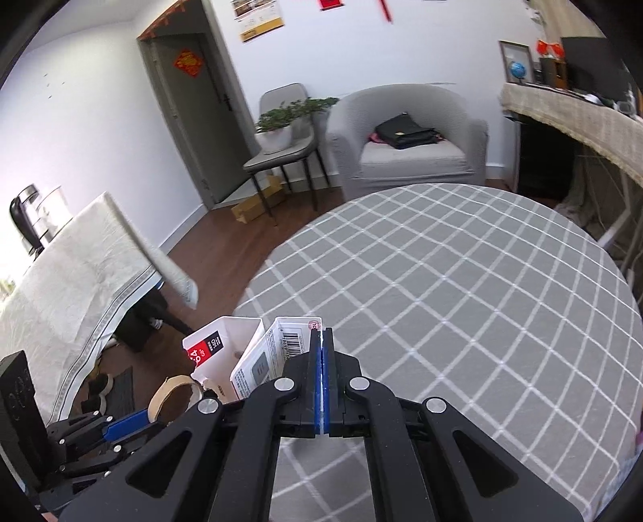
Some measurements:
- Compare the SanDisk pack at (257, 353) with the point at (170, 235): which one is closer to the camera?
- The SanDisk pack at (257, 353).
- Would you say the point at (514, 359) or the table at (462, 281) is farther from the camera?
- The table at (462, 281).
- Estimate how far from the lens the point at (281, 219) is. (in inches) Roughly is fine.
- 62 in.
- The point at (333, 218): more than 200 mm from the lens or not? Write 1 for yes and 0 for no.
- 1
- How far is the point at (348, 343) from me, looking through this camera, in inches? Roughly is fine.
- 8 in.
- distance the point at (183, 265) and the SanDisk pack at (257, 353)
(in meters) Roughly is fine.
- 1.72 m.
